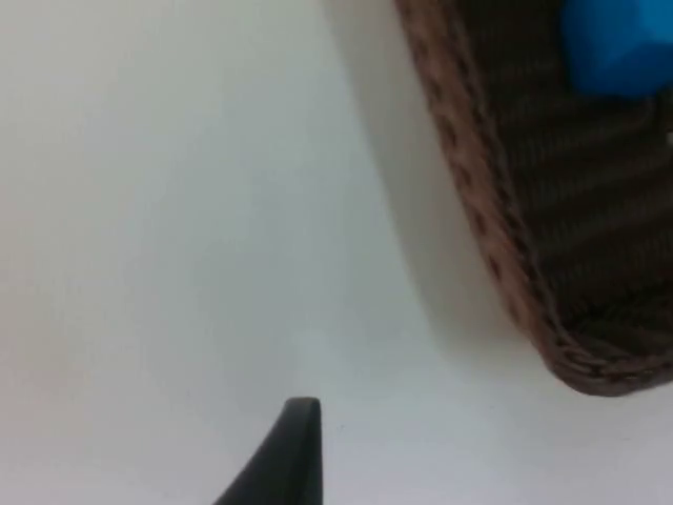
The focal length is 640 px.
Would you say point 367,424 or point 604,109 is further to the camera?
point 604,109

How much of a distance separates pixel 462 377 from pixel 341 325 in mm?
69

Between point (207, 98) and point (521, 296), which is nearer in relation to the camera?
point (521, 296)

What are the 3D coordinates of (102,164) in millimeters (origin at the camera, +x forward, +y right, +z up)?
(313, -115, 48)

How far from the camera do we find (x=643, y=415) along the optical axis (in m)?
0.354

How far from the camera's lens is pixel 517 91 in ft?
1.229

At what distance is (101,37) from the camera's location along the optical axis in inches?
12.99

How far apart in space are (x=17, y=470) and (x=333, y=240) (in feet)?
0.575

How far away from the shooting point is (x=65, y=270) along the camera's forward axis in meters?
0.295

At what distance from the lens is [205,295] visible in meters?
0.309

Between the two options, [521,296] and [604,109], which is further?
[604,109]

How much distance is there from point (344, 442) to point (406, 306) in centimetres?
7.6

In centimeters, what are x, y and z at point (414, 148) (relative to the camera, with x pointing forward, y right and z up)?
(36.3, 4.2, 6.5)

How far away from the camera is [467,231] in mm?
358

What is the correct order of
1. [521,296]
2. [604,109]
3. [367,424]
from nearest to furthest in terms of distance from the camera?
1. [521,296]
2. [367,424]
3. [604,109]

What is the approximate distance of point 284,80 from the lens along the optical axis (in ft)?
1.153

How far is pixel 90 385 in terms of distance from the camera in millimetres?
285

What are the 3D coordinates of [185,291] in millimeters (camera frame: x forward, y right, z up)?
(307, -74, -13)

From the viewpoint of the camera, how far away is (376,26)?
0.378 meters

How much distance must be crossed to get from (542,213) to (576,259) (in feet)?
0.103

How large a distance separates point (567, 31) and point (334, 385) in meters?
0.233

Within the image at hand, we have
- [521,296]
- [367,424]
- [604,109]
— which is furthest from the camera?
[604,109]

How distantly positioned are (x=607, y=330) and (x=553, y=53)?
165 millimetres
